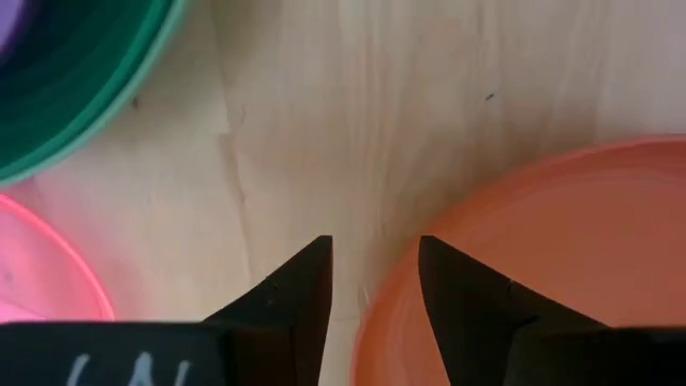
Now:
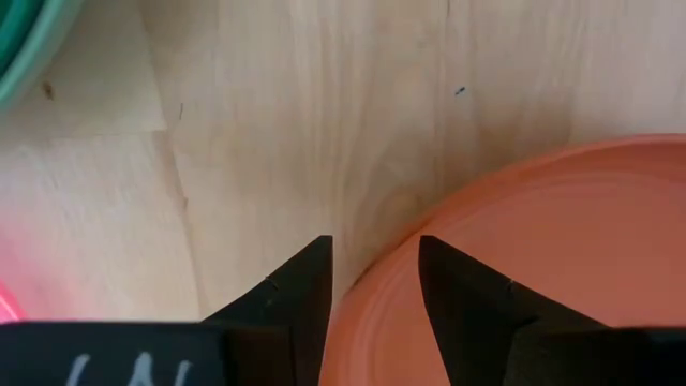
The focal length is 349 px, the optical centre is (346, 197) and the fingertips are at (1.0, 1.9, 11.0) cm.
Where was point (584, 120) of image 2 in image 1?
[605, 122]
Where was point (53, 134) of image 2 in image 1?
[137, 139]
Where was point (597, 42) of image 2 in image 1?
[618, 50]
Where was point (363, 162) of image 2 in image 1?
[401, 160]
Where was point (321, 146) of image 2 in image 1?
[363, 146]
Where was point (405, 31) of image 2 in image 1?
[441, 44]
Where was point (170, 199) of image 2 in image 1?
[231, 195]
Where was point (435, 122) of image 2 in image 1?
[466, 123]
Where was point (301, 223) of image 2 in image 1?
[343, 215]
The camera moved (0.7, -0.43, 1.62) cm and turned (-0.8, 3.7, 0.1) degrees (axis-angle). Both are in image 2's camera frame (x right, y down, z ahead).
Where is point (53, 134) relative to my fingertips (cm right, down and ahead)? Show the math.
Match in image 1: (137, 139)
Lens distortion: small
Corrected for the turn = (137, 139) rotated by (0.8, -3.7, -0.1) degrees = (104, 132)
Parallax in x = 104 - 53 = 51 px
Pixels from centre = 104 - 346 = -242 px
Depth = (focal length · move right - pixels from centre · move ahead) / parallax = (349 · 0.7 - (-242) · 1.62) / 51 = (244.3 - (-392.04)) / 51 = 636.34 / 51 = 12.5 cm
Right of the camera ≈ -10.7 cm
Down from the camera ≈ -2.3 cm
Offset = (right, down, depth) - fingertips = (-10.7, -2.3, 12.5) - (1.0, 1.9, 11.0) = (-11.7, -4.2, 1.5) cm
If I closed now, would that point be between the fingertips? no
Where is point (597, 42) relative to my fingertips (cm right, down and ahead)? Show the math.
Match in image 1: (618, 50)
Lens distortion: small
Corrected for the turn = (618, 50) rotated by (0.8, -3.7, -0.1) degrees = (585, 51)
Parallax in x = 585 - 597 = -12 px
Pixels from centre = 585 - 346 = 239 px
Depth = (focal length · move right - pixels from centre · move ahead) / parallax = (349 · 0.7 - 239 · 1.62) / (-12) = (244.3 - 387.18) / (-12) = -142.88 / (-12) = 11.9 cm
Right of the camera ≈ 8.7 cm
Down from the camera ≈ -5.4 cm
Offset = (right, down, depth) - fingertips = (8.7, -5.4, 11.9) - (1.0, 1.9, 11.0) = (7.7, -7.3, 0.9) cm
If I closed now, would that point be between the fingertips? no
